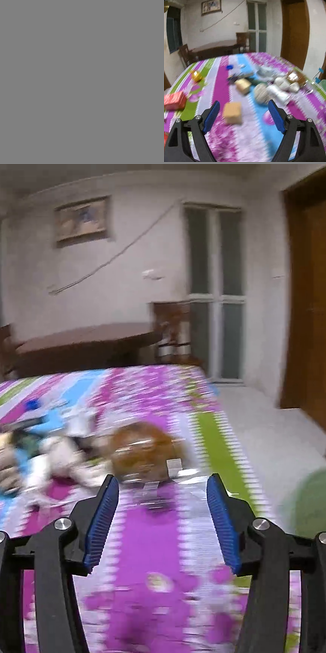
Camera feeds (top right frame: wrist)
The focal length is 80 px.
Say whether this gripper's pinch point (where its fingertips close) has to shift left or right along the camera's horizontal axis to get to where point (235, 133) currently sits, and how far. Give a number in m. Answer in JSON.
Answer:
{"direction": "left", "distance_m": 0.020}

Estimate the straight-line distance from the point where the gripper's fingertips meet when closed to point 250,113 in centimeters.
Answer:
7.6

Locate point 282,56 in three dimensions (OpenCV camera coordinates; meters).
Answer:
(1.112, -0.738, 2.006)

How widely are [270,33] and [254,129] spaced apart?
2734 millimetres

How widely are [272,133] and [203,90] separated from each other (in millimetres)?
273

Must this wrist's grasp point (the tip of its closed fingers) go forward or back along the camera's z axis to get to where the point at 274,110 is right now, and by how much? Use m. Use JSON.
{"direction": "back", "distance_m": 0.041}

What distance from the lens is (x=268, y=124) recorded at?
15.7 cm

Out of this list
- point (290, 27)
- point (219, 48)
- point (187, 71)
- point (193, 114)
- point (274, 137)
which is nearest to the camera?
point (274, 137)

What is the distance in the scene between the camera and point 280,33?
174.6 cm

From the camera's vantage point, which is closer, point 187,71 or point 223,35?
point 187,71

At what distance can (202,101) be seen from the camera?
22.3cm

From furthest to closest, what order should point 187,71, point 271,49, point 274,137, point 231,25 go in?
1. point 271,49
2. point 231,25
3. point 187,71
4. point 274,137

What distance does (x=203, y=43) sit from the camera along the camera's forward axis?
1873 mm

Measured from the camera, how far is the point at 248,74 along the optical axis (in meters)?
0.268

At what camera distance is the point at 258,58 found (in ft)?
1.753

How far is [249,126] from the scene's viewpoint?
157 millimetres

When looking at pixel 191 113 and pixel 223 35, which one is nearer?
pixel 191 113

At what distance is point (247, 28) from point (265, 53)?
1868mm

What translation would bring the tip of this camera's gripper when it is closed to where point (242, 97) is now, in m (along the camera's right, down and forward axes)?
(-0.005, 0.014, 0.107)

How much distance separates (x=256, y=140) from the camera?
0.126 metres

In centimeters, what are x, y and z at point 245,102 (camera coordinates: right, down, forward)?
(0.2, 6.4, 21.8)

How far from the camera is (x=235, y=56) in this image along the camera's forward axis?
0.602m

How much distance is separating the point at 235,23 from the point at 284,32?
4.700 feet

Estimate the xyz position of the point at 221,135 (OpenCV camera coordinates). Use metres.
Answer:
(-0.054, 0.124, 0.136)

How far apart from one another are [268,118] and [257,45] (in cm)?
260.2

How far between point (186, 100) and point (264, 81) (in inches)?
11.86

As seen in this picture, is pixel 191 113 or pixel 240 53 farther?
pixel 240 53
